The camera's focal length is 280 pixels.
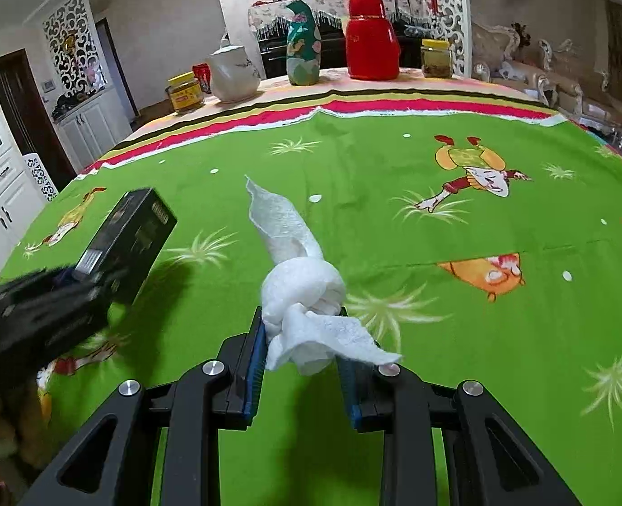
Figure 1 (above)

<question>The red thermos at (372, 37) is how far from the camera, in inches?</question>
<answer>20.1 inches</answer>
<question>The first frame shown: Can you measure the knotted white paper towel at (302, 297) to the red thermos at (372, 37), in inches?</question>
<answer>27.1 inches</answer>
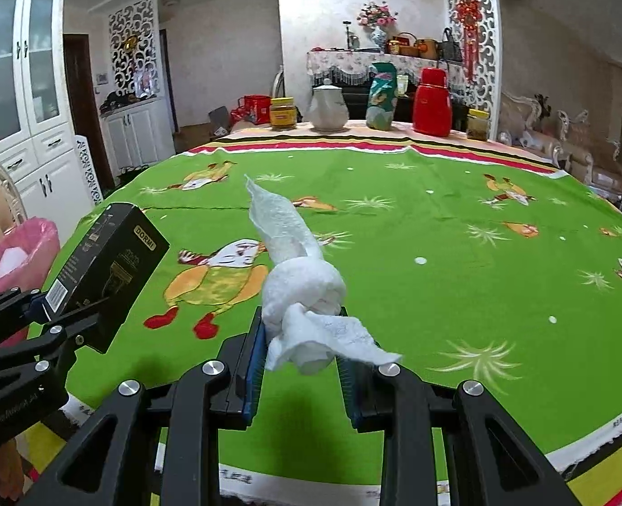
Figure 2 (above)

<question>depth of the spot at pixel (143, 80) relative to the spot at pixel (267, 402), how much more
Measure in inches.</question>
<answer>90.5 inches</answer>
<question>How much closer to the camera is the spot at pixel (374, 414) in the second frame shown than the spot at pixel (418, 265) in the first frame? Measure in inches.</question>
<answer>4.9 inches</answer>
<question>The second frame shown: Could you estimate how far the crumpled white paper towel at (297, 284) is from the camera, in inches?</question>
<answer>4.2 inches</answer>
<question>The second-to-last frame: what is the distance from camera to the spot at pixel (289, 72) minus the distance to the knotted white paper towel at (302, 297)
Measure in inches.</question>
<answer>20.0 inches</answer>
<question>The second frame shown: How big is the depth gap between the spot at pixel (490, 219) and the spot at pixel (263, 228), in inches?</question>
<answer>7.8 inches</answer>
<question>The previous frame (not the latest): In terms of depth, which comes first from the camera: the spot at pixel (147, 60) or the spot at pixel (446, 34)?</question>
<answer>The spot at pixel (446, 34)</answer>
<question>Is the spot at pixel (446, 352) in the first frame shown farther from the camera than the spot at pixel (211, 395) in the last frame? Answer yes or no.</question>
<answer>Yes</answer>
